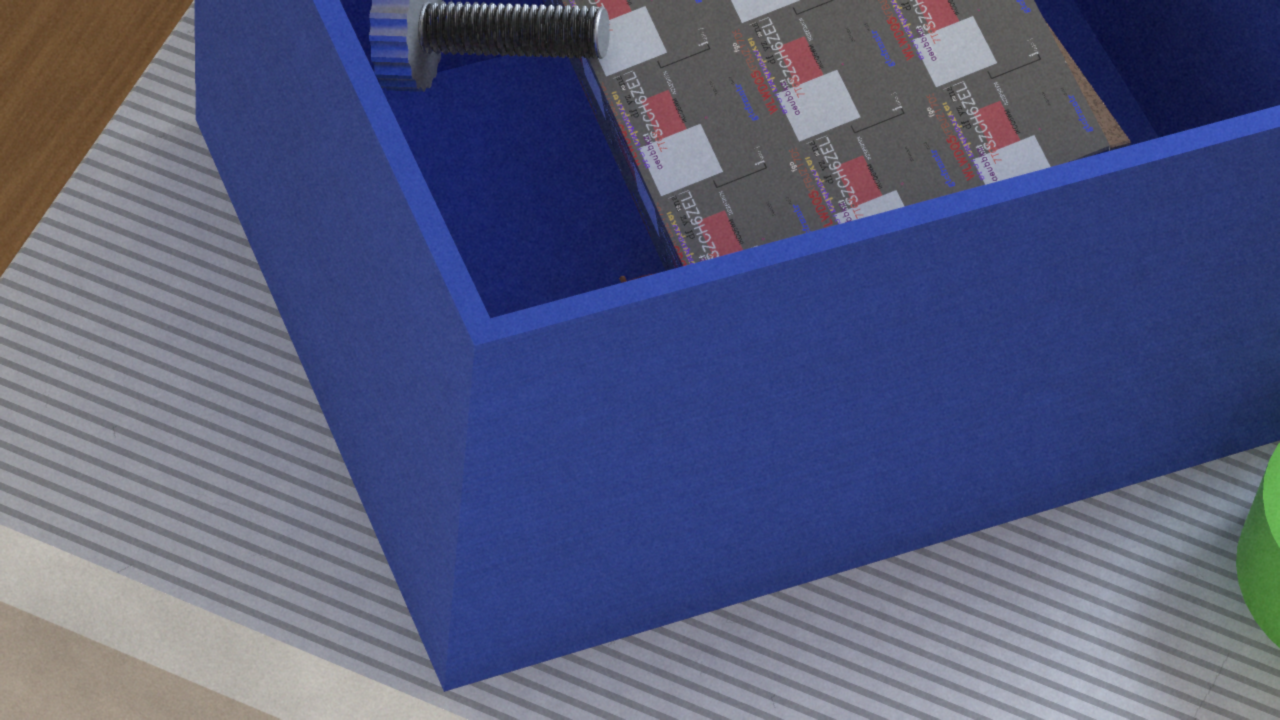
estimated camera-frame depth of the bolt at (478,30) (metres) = 1.36
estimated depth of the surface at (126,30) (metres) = 2.51
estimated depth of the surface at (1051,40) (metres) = 1.35
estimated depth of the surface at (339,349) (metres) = 1.42
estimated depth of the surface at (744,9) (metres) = 1.37
